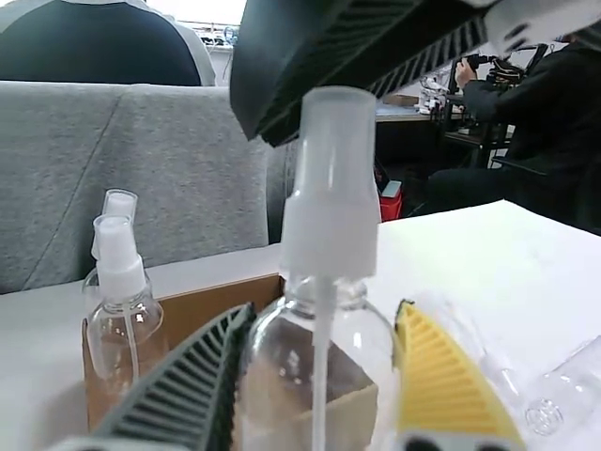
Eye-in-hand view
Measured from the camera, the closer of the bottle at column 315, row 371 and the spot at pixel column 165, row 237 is the bottle at column 315, row 371.
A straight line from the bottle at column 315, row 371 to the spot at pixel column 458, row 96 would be 223 centimetres long.
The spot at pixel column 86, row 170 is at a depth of 41 centimetres.
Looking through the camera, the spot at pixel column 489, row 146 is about 197 centimetres away.
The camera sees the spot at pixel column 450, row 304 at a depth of 43 centimetres.
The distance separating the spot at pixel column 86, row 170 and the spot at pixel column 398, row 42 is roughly 38 centimetres.
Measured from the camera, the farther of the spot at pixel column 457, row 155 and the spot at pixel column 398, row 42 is the spot at pixel column 457, row 155.
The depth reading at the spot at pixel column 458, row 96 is 208 centimetres.
